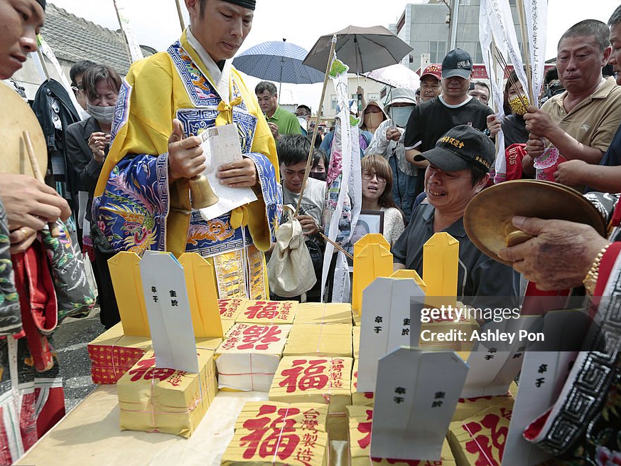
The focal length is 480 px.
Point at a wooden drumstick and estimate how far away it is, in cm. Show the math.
Pixel: (38, 174)
Edges: (25, 130), (56, 237)
Apparent size = √((56 - 25)² + (237 - 130)²) = 111 px
Actual size ≈ 22.7 cm
Depth = focal length × actual size / apparent size = 480 × 22.7 / 111 = 98.2 cm
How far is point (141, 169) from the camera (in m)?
1.41
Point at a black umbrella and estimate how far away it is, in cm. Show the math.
Pixel: (360, 49)
Edges: (309, 52), (411, 46)
Apparent size = √((411 - 309)² + (52 - 46)²) = 102 px
Actual size ≈ 88.6 cm
Depth = focal length × actual size / apparent size = 480 × 88.6 / 102 = 416.9 cm
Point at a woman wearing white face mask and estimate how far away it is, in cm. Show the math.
Pixel: (90, 166)
Edges: (92, 67), (107, 328)
Apparent size = √((107 - 92)² + (328 - 67)²) = 261 px
Actual size ≈ 134.9 cm
Depth = focal length × actual size / apparent size = 480 × 134.9 / 261 = 248.1 cm
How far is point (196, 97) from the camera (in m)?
1.50
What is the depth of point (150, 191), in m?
1.41
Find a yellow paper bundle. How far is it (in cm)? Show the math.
Pixel: (165, 395)
Edges: (119, 408), (216, 383)
Apparent size = √((216 - 119)² + (408 - 383)²) = 100 px
Actual size ≈ 20.0 cm
Depth = focal length × actual size / apparent size = 480 × 20.0 / 100 = 96.0 cm
